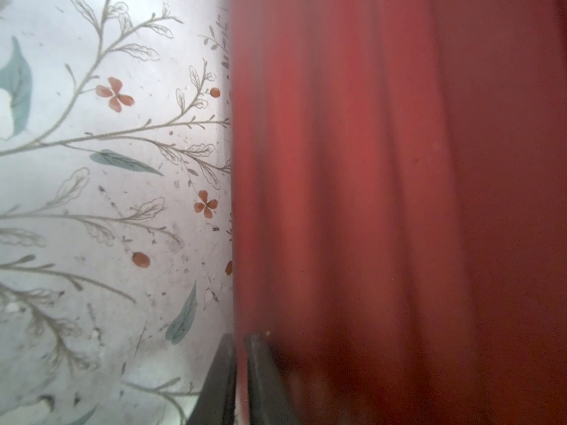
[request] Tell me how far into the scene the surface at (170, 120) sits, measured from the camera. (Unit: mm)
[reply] 118
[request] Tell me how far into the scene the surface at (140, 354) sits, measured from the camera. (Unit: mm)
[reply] 94
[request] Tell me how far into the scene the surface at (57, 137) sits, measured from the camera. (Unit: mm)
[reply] 82
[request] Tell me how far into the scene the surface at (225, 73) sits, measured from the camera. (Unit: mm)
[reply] 149
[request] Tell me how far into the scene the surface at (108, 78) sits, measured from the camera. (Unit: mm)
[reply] 99
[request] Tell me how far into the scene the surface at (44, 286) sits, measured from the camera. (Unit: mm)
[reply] 75
